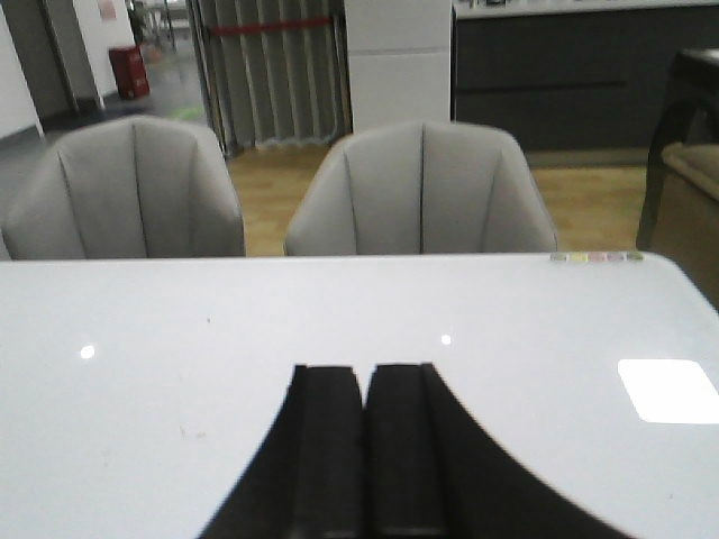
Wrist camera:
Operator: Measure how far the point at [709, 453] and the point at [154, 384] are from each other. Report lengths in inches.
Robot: 23.3in
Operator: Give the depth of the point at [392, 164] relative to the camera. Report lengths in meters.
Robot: 1.039m
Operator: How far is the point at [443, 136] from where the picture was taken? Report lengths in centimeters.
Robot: 103.1cm
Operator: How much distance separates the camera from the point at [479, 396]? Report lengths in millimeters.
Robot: 611mm
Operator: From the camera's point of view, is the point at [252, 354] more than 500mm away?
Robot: yes
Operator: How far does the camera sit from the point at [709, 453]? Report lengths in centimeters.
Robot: 52.8cm
